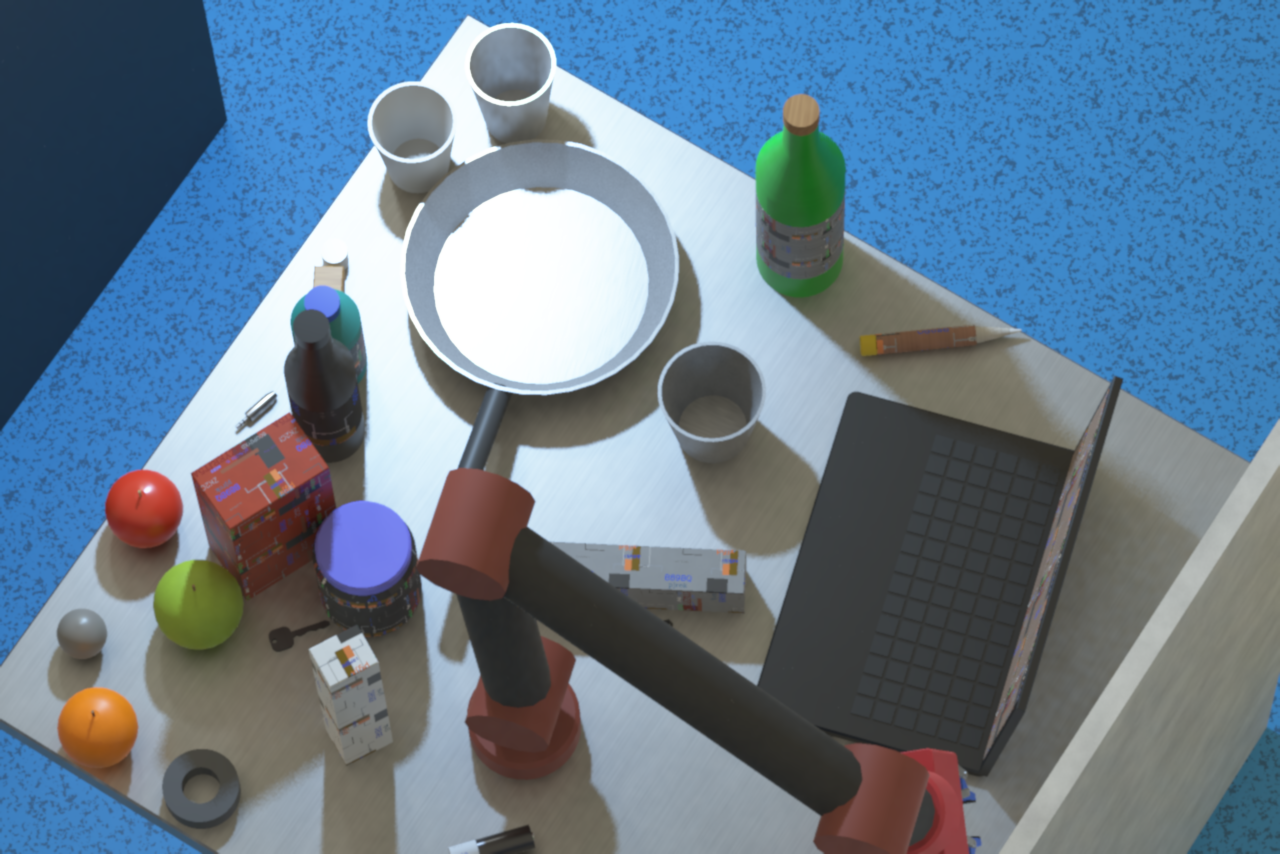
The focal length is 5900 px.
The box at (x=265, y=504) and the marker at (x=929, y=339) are 61 centimeters apart.
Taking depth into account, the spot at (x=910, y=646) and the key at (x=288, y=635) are 53 centimeters apart.
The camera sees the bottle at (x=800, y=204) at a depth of 494 centimeters.
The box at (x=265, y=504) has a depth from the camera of 487 centimeters.
